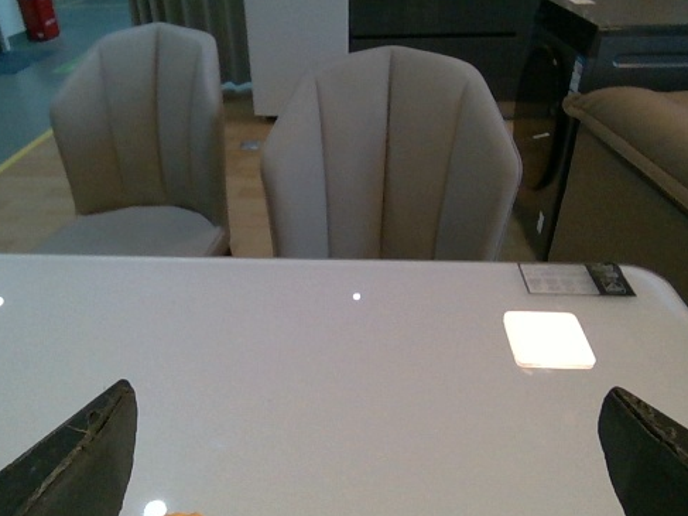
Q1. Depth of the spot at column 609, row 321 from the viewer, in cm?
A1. 70.4

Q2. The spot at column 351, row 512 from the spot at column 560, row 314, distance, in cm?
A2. 39.2

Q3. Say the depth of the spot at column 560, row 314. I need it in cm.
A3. 71.5

